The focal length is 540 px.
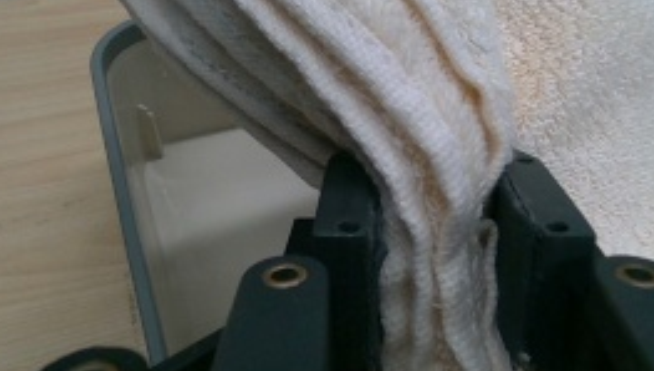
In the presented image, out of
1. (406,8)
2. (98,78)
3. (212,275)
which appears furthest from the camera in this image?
(212,275)

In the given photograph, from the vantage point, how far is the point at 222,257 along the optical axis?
11.73 inches

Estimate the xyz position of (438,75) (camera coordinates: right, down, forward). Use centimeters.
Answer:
(1.8, -1.8, 8.5)

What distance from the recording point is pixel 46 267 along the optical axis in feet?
0.95

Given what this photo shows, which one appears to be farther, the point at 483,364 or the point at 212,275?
the point at 212,275

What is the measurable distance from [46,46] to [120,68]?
15.0 cm

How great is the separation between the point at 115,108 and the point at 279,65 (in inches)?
7.85

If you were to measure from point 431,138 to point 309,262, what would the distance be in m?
0.03

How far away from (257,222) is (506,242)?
0.781 ft

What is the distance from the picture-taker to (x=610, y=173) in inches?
4.38

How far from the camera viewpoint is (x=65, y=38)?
397 mm

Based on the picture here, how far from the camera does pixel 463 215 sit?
84mm

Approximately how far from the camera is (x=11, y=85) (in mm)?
364

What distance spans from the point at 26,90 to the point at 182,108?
0.12 metres

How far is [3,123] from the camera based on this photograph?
1.130 ft

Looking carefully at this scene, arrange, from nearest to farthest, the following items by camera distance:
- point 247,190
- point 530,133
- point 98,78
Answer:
point 530,133, point 98,78, point 247,190

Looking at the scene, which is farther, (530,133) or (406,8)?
(530,133)

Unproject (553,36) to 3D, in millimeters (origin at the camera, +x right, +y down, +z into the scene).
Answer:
(46, -31, 106)

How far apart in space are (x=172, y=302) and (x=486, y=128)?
22.8cm

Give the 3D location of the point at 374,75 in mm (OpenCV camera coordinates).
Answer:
(7, -16, 76)

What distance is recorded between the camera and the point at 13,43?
0.39 metres

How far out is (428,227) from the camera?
84mm

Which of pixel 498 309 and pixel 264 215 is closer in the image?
pixel 498 309
